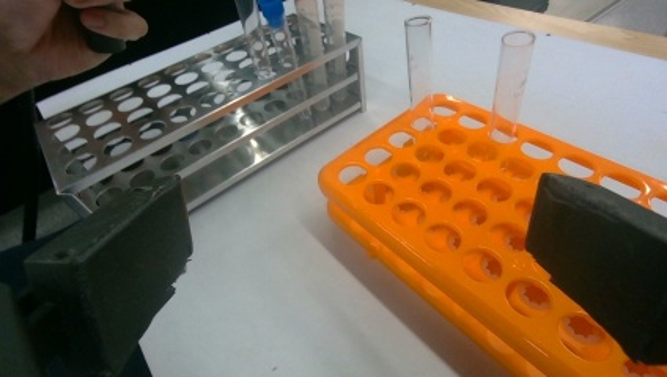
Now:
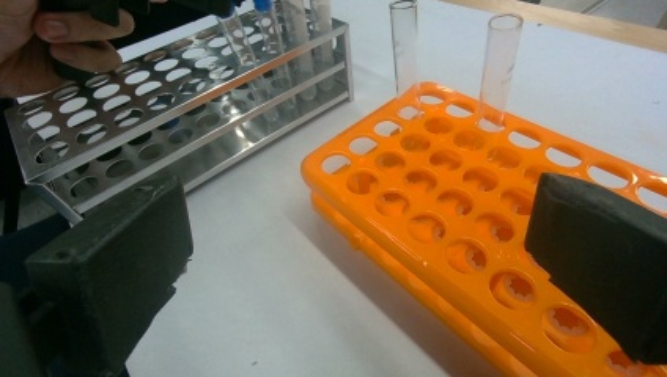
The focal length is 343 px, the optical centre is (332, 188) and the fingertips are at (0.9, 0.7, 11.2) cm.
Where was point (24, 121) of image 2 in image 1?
[53, 134]
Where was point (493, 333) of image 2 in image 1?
[508, 340]
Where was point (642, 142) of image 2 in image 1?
[654, 152]
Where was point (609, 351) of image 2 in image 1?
[625, 359]
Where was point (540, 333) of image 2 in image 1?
[556, 341]
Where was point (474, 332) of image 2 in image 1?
[490, 339]
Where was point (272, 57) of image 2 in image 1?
[289, 70]
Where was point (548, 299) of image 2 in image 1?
[563, 307]
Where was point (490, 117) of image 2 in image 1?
[502, 128]
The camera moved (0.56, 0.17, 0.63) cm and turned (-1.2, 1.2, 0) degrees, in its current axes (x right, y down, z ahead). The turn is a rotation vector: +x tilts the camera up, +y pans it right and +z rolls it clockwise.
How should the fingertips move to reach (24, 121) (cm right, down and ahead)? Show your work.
In image 1: (53, 134)
Lens distortion: small
With the camera's turn undone = (53, 134) rotated by (1.2, -1.2, 0) degrees = (40, 126)
Disparity in x = 40 - 24 = 16 px
Pixels from centre = 40 - 332 = -292 px
Depth = (focal length * move right - pixels from centre * move ahead) / disparity = (343 * 0.56 - (-292) * 0.63) / 16 = (192.08 - (-183.96)) / 16 = 376.04 / 16 = 23.5 cm
Right of the camera: about -21.3 cm
Down from the camera: about -4.6 cm
Offset = (right, down, depth) - fingertips = (-21.3, -4.6, 23.5) - (0.9, 0.7, 11.2) = (-22.2, -5.3, 12.3) cm
If I closed now, would that point be between the fingertips? no
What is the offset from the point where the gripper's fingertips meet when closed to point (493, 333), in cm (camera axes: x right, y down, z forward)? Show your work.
In image 1: (508, 340)
Lens distortion: small
With the camera's turn undone = (508, 340) rotated by (1.2, -1.2, 0) degrees = (498, 330)
Disparity in x = 498 - 493 = 5 px, too small to triangulate
Depth by eye: about 13.6 cm
Right of the camera = (x - centre x) * depth / focal length = (493 - 332) * 13.6 / 343 = 6.4 cm
Down from the camera = (y - centre y) * depth / focal length = (333 - 188) * 13.6 / 343 = 5.7 cm
Offset = (right, down, depth) - fingertips = (6.4, 5.7, 13.6) - (0.9, 0.7, 11.2) = (5.5, 5.0, 2.4) cm
If I closed now, would that point be between the fingertips? no
